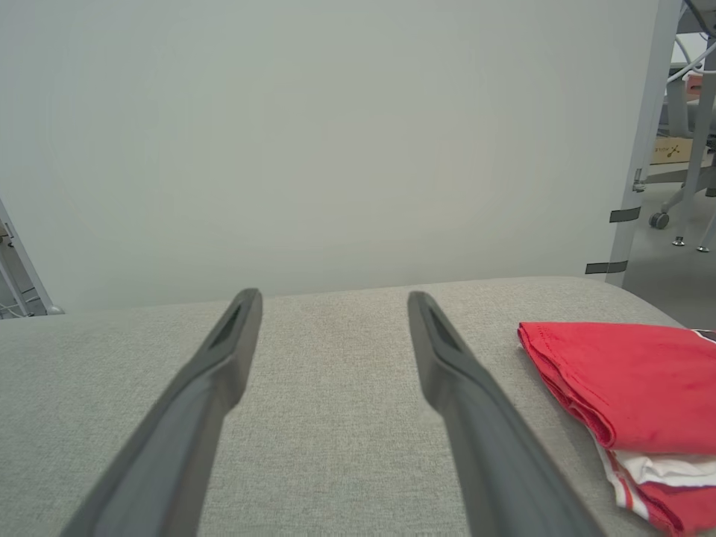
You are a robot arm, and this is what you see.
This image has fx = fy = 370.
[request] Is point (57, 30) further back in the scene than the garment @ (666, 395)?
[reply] yes
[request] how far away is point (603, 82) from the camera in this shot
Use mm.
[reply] Its depth is about 548 mm.
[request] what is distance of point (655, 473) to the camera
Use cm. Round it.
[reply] I'd say 22 cm.
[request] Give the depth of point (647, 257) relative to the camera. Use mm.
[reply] 1615 mm, roughly.
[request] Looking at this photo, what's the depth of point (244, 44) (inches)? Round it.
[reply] 21 in, roughly.
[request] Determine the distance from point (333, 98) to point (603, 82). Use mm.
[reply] Just about 391 mm.
